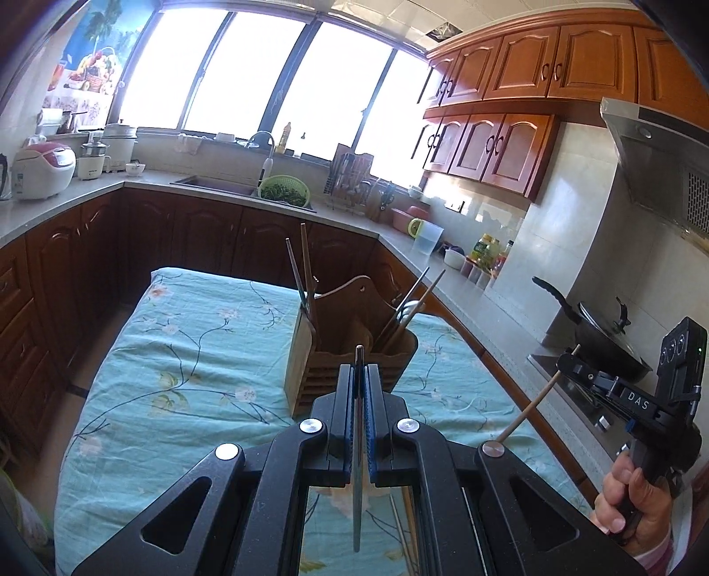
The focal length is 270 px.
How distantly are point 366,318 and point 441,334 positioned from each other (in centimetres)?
40.8

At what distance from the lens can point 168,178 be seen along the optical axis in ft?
3.605

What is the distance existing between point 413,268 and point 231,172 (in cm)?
130.1

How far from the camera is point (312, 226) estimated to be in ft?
4.348

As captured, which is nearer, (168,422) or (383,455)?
(383,455)

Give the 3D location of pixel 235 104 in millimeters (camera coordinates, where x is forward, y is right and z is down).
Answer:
(1384, -842, -1368)

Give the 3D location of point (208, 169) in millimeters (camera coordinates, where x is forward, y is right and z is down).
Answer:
(1412, -951, -855)

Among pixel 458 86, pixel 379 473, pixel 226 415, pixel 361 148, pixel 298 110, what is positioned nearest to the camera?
pixel 379 473

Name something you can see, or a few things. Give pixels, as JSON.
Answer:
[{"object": "thin metal utensil", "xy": [357, 465]}]

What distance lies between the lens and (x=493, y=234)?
140.4cm

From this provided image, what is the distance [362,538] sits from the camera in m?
0.213

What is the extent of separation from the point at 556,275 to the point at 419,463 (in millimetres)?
1032

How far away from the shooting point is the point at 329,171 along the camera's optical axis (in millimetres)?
1676

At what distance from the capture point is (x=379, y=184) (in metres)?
1.723

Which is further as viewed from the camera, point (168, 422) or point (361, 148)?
point (361, 148)

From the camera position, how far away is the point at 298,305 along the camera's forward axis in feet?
1.895

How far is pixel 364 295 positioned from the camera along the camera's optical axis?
0.353 meters

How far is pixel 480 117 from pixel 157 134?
6.441 feet
